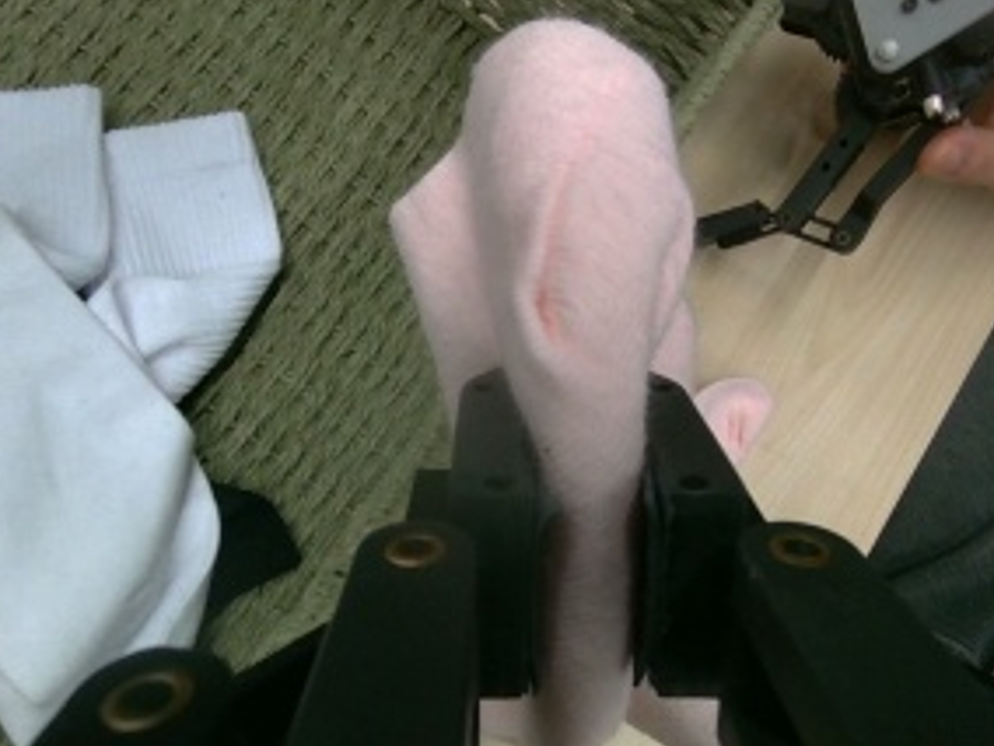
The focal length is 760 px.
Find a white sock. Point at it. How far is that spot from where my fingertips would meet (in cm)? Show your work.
Where the fingertips would meet: pixel (558, 432), depth ~ 11.4 cm
White sock: pixel (197, 250), depth ~ 26.8 cm
Forward = object depth - fingertip depth = 26.8 - 11.4 = 15.4 cm
Right of the fingertips ~ -11.4 cm
Down from the fingertips ~ -5.4 cm
Total distance = sqrt(forward**2 + right**2 + down**2) = sqrt(15.4**2 + (-11.4)**2 + (-5.4)**2) = 19.9 cm
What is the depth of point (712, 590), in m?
0.082
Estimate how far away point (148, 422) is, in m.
0.242
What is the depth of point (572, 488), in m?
0.090
